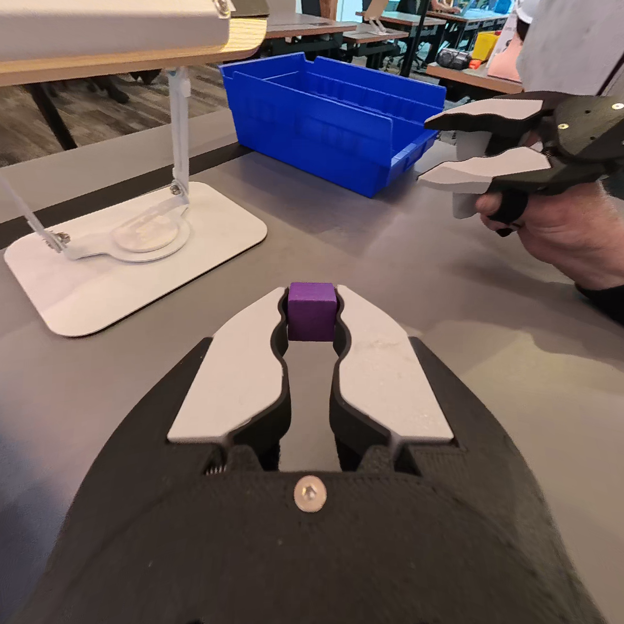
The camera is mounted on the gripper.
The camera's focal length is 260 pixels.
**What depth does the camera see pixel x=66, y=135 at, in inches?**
Roughly 55.3in

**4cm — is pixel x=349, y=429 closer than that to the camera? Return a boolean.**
False

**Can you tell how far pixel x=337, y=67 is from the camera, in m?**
Roughly 0.470m

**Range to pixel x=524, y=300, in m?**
Roughly 0.282m

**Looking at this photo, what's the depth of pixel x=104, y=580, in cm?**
Roughly 3.9cm

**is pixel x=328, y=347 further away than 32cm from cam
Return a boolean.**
False

